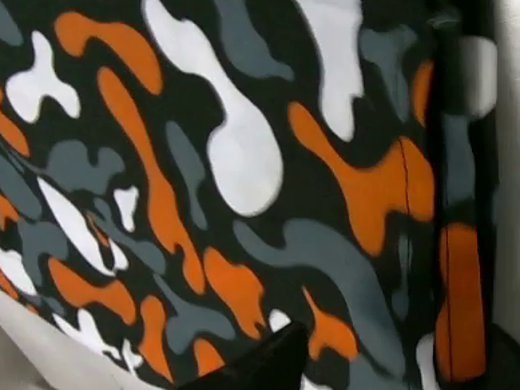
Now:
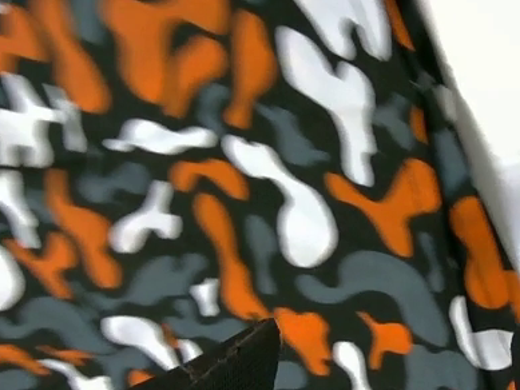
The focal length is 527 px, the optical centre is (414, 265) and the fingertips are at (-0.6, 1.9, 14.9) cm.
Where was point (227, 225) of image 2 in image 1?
[139, 122]
